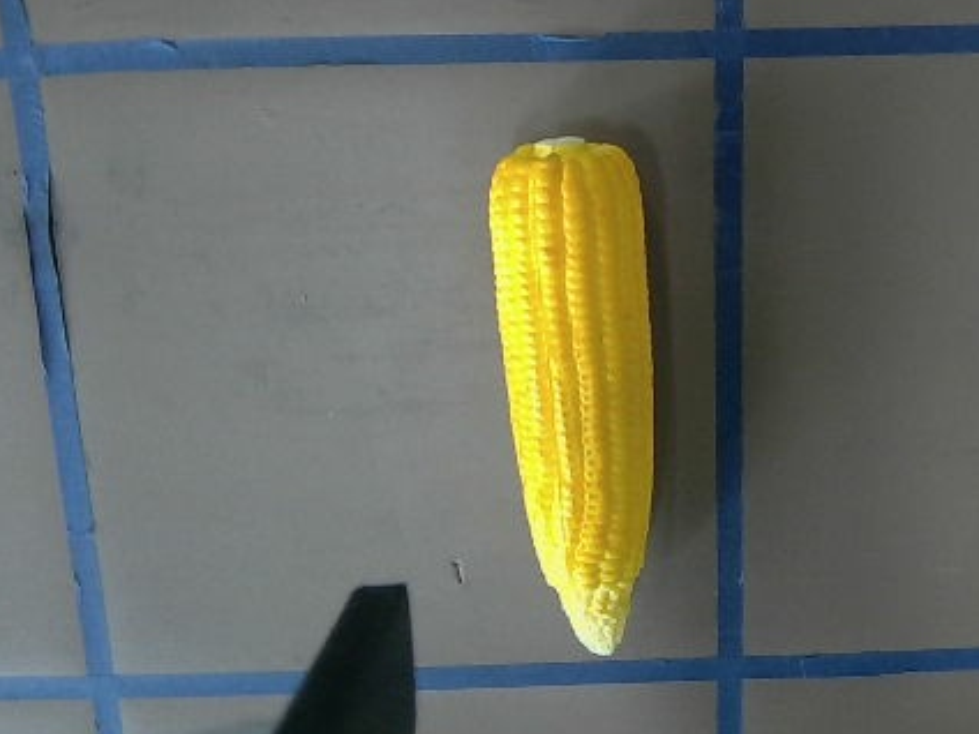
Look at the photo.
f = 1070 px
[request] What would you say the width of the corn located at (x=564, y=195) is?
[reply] 4.6 cm.
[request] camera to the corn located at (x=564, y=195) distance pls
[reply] 32.7 cm.
